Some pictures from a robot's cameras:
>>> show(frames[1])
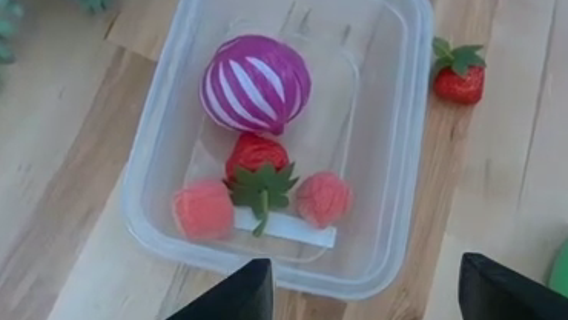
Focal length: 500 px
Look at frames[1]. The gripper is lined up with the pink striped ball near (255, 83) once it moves 39mm left and 24mm up.
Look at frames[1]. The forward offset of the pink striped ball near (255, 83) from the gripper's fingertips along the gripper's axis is 130mm.
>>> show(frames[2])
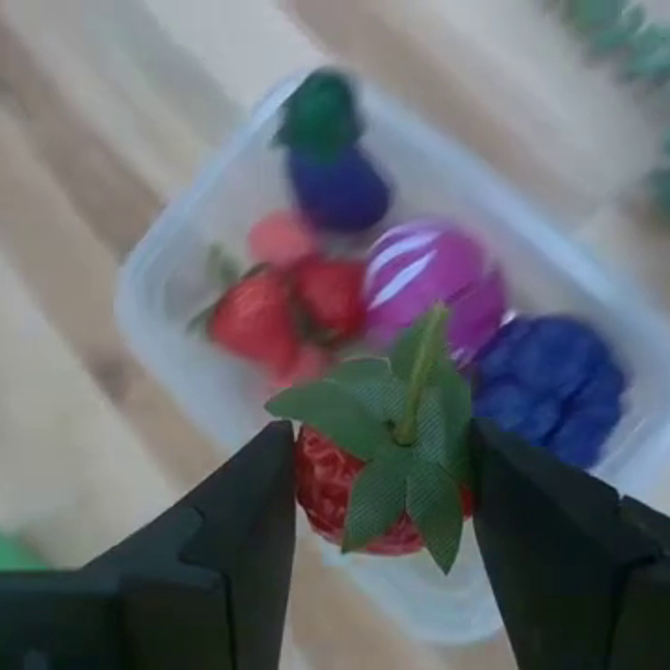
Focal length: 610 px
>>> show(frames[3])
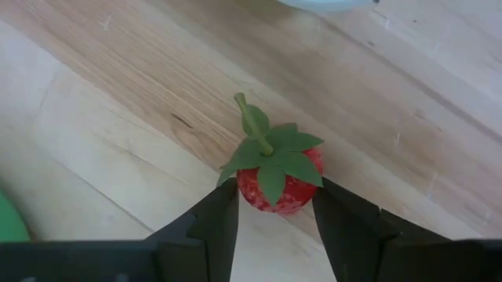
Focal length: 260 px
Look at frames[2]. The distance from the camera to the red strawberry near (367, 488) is 94mm.
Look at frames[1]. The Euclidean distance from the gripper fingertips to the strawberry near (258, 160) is 134mm.
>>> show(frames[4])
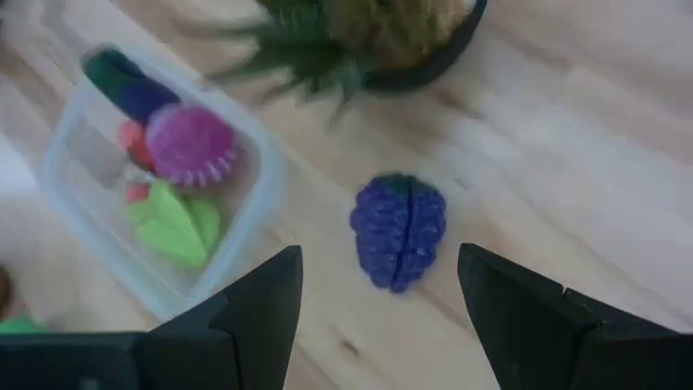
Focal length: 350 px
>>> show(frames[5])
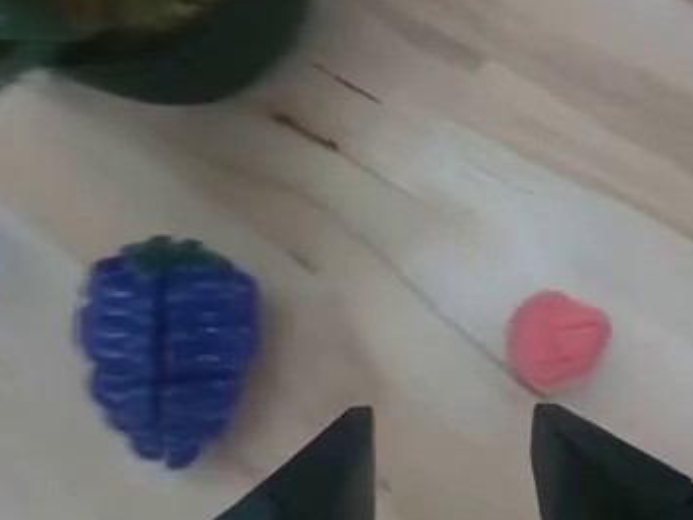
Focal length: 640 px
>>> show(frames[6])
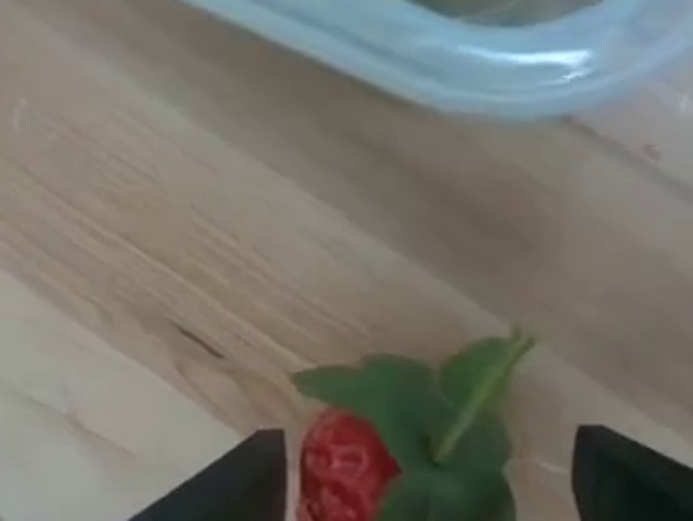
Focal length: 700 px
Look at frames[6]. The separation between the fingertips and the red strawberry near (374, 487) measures 11mm.
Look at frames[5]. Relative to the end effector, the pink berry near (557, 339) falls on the right.
